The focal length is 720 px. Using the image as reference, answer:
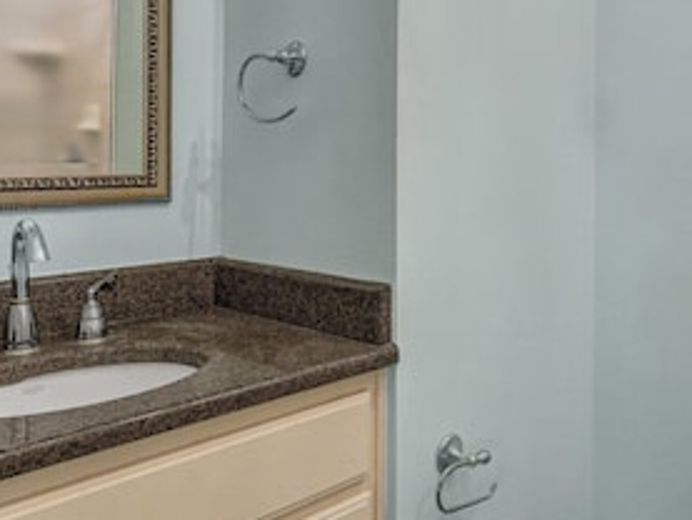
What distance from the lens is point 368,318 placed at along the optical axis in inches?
52.8

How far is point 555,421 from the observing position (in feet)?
5.58

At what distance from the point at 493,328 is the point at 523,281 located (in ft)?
0.44

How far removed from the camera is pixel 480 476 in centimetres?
154

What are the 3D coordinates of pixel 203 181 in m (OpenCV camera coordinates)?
(-0.31, -0.19, 1.72)

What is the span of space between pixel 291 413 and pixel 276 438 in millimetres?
45

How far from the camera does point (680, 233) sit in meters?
1.55

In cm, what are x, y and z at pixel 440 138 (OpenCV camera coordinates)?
(19, -23, 136)

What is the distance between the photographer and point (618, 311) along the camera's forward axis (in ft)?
5.60

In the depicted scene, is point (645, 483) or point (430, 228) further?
point (645, 483)

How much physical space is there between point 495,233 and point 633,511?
2.62 ft

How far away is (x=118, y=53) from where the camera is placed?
157cm

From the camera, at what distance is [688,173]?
1521 mm

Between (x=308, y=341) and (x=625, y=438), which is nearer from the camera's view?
(x=308, y=341)

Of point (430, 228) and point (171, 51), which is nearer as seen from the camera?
point (430, 228)

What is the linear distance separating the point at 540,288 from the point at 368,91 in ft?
2.04

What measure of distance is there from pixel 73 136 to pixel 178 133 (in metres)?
0.22

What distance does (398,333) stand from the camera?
1340 mm

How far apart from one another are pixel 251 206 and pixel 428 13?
23.2 inches

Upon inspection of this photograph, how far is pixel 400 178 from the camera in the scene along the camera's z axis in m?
1.30

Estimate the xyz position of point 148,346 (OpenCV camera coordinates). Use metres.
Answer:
(-0.34, 0.15, 1.44)
